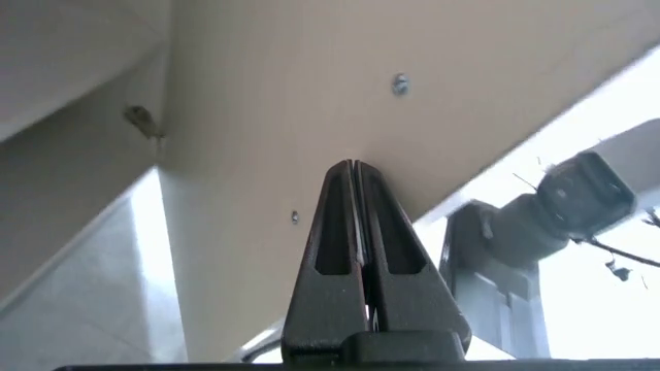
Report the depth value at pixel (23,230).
0.500 meters
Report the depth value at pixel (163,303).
0.657 meters
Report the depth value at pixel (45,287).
0.586 meters
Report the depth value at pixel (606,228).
0.343 meters
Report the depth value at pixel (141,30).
0.451 meters
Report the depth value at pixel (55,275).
0.600 meters
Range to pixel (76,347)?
0.561 meters
